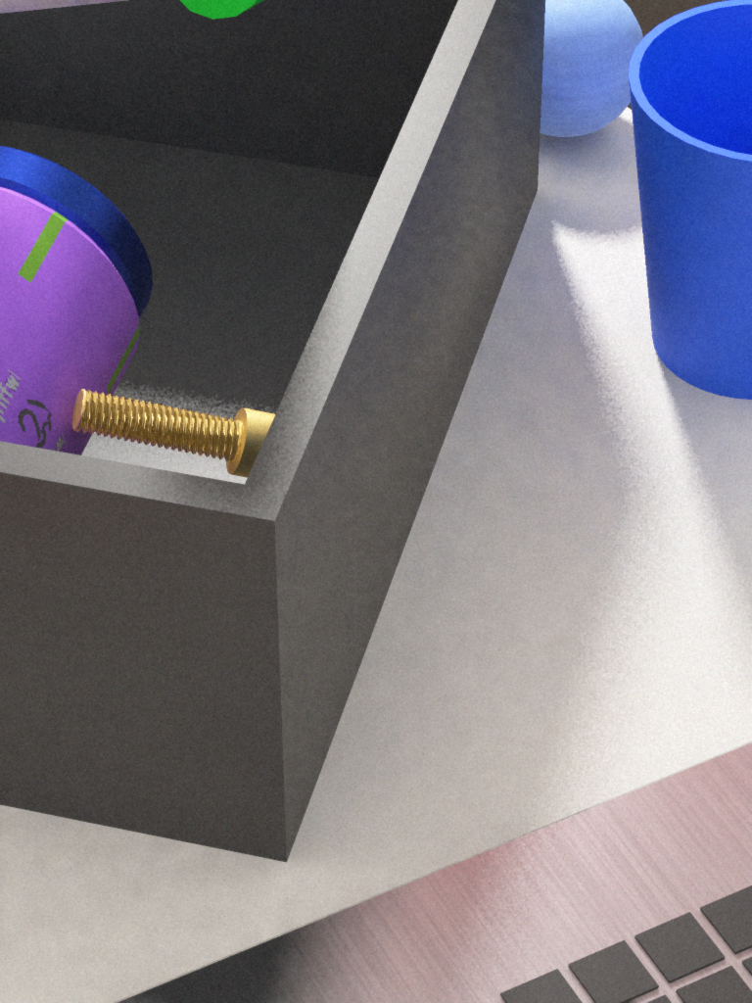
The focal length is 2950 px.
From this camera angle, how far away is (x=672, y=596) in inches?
32.76

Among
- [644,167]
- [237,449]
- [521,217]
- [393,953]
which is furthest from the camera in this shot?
[521,217]

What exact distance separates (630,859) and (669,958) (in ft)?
0.109

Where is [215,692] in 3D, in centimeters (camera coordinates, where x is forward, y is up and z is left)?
(72.4, -4.7, 3.9)

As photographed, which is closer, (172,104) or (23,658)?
(23,658)

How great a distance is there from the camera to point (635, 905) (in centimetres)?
73.4

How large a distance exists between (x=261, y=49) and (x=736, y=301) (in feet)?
0.620

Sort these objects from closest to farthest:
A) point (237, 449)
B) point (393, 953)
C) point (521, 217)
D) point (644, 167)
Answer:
1. point (393, 953)
2. point (237, 449)
3. point (644, 167)
4. point (521, 217)

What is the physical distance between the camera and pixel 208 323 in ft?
3.012

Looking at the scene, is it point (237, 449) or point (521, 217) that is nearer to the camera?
point (237, 449)

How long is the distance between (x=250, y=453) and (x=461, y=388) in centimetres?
11.6

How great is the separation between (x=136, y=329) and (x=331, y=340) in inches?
4.64

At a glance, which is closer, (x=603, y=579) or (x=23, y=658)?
(x=23, y=658)

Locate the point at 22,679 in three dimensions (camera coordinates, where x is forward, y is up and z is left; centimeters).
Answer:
(73.9, -4.5, 8.9)

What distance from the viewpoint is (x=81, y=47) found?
0.970 metres

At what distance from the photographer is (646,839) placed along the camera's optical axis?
2.459 feet

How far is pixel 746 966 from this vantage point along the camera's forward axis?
0.718 metres

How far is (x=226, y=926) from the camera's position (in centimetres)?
74.5

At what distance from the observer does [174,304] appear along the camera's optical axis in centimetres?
92.5

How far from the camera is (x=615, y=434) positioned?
88.3 centimetres

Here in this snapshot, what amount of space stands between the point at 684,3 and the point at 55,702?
900mm

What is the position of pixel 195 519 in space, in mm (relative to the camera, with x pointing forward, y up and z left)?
(685, -4, 42)

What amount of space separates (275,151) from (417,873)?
12.17 inches
